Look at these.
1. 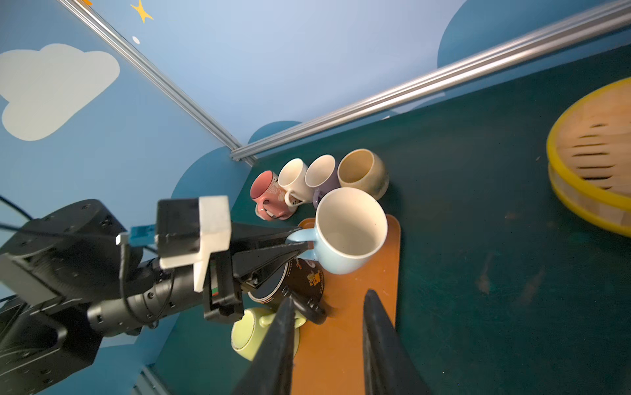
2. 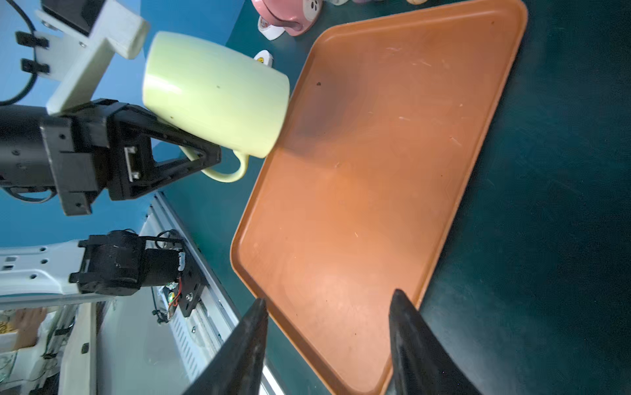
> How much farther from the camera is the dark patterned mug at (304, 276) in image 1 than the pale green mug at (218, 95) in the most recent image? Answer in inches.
9.5 inches
